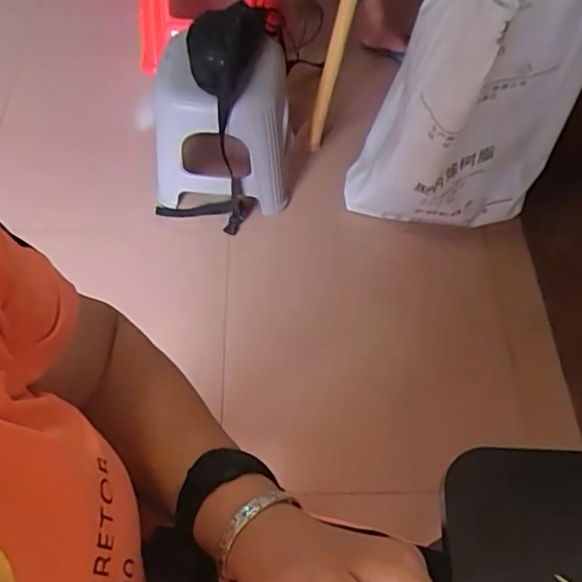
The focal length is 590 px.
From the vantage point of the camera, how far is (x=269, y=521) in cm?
31.1

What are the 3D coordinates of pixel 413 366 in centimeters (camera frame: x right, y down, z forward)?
(26.3, 16.2, 127.9)

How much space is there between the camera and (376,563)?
0.277m

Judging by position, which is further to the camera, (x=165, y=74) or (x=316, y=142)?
(x=316, y=142)

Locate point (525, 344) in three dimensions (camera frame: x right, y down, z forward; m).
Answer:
(0.461, 0.105, 1.170)

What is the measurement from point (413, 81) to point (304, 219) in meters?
0.384

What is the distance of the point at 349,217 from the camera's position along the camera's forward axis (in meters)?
1.397

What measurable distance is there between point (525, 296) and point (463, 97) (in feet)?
1.340

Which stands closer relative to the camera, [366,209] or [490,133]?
[490,133]

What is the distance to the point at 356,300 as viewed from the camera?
1.310 metres

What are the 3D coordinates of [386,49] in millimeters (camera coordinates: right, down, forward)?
(269, -681, 1680)

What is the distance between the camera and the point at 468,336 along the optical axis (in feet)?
3.991

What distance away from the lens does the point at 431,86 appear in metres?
1.082

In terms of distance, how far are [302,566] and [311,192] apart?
1.214 meters

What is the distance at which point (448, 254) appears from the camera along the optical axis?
4.215ft

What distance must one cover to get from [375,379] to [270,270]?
13.69 inches

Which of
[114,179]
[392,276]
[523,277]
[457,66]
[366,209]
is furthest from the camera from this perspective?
[114,179]

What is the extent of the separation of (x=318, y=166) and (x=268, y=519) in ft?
4.038

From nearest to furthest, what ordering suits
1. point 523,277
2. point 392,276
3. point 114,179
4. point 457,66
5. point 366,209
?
point 457,66, point 523,277, point 392,276, point 366,209, point 114,179

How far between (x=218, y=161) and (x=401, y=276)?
46.3 centimetres

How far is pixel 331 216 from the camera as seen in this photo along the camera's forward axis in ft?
4.561

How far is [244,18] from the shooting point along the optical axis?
3.745 feet

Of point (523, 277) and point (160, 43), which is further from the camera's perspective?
point (160, 43)
